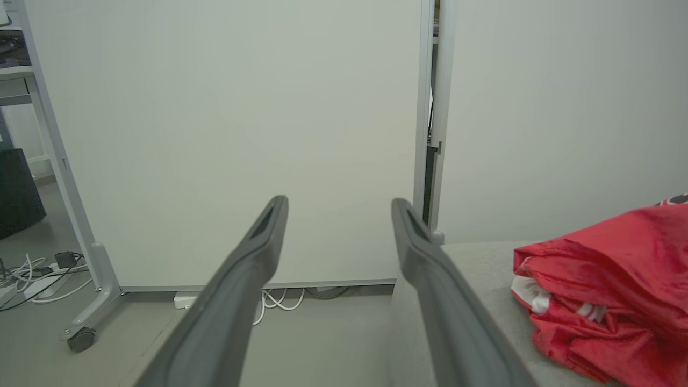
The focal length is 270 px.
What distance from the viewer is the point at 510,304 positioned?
32.7 cm

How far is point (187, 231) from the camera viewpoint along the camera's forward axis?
0.780m

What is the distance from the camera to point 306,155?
0.702 metres

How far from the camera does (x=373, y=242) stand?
78.9 cm

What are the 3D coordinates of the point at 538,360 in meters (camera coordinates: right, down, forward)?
(0.199, 0.169, 0.253)

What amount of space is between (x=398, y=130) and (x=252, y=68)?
15.34 inches

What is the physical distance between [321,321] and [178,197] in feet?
1.813

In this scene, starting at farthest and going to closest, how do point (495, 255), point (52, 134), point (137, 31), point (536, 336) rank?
point (52, 134)
point (137, 31)
point (495, 255)
point (536, 336)

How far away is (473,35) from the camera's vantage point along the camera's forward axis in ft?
1.978

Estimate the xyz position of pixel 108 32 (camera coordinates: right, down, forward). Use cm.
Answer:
(-56.0, -38.7, 60.6)

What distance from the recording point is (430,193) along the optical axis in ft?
2.455

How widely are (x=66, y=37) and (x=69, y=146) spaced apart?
0.921ft

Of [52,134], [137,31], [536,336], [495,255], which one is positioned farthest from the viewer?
[52,134]

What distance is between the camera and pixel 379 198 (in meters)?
0.743

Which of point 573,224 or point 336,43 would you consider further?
point 573,224

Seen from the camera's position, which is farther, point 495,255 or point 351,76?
point 351,76

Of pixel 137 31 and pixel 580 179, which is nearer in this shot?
pixel 137 31

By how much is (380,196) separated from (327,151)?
19.5 centimetres

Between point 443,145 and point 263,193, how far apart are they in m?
0.504

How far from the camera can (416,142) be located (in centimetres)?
69.1

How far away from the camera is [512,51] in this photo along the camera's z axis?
611mm

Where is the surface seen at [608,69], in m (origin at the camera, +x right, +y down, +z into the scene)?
(0.668, -0.307, 0.615)

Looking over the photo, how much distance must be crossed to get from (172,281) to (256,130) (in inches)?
22.70
